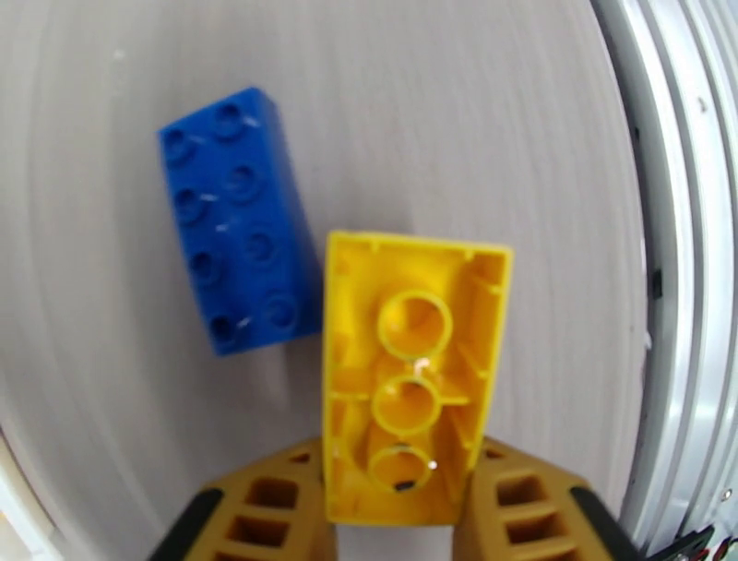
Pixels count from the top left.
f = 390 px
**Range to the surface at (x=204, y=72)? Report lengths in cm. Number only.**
9.8

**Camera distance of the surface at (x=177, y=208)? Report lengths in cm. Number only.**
8.4

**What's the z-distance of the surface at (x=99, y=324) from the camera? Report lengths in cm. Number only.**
11.1

